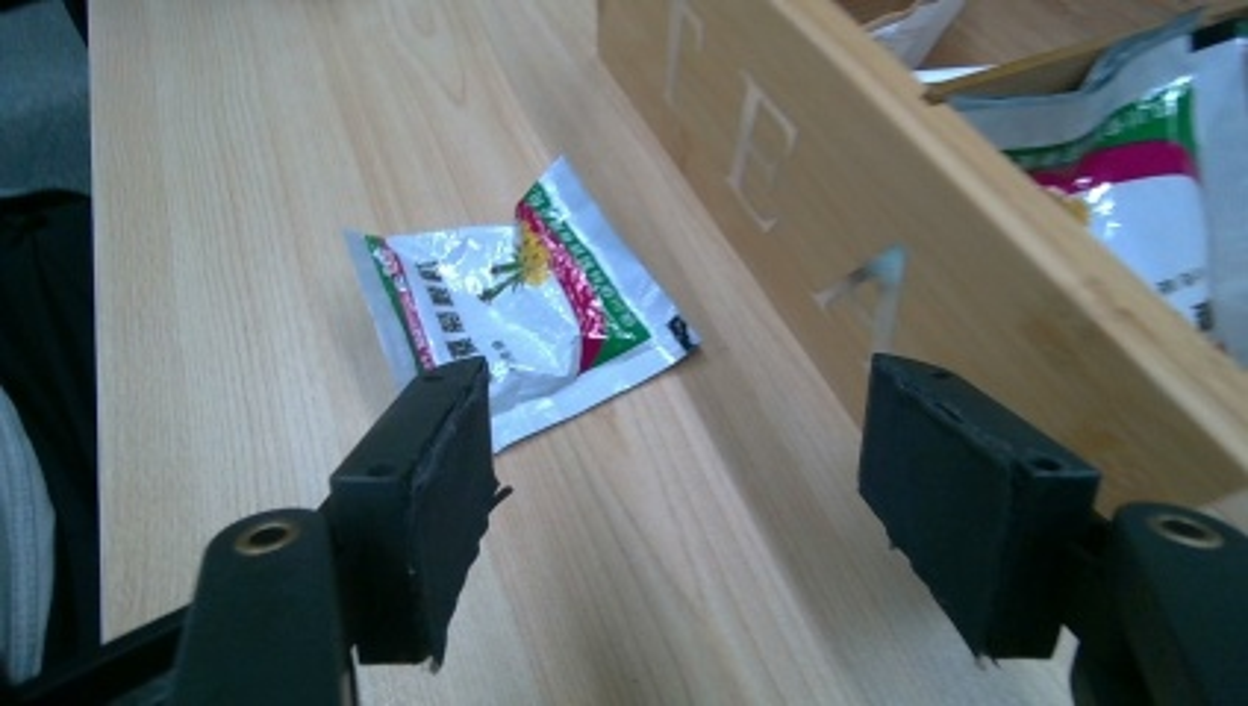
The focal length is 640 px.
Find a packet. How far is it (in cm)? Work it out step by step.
Position in the image: (531, 292)
Edge pixels: (389, 357), (627, 248)
Size in pixels = sqrt((627 - 389)^2 + (357 - 248)^2) = 262 px
Physical size: about 7.2 cm
Distance = focal length * physical size / size in pixels = 640 * 7.2 / 262 = 17.6 cm
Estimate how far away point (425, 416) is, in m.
0.081
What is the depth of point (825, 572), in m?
0.147
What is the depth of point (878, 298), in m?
0.142
